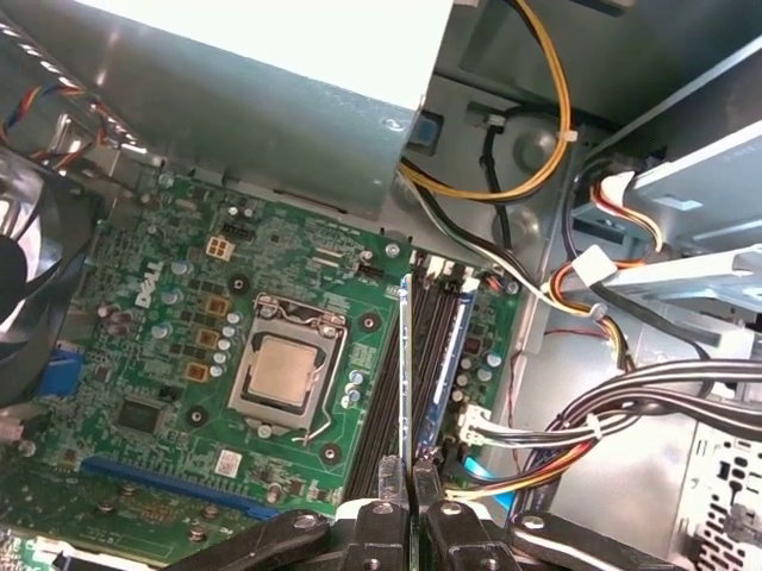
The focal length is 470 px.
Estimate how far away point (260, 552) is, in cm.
8.4
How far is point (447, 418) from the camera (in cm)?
26.0
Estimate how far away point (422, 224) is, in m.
0.28
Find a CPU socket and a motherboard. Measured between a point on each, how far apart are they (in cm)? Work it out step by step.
CPU socket: pixel (294, 344), depth ≈ 25.6 cm
Motherboard: pixel (212, 399), depth ≈ 25.7 cm
Difference in the image plane ≈ 5.4 cm
Depth difference = 25.7 − 25.6 = 0.1 cm
Distance = √(difference in the image plane² + depth difference²) = √(5.4² + 0.1²) = 5.4 cm
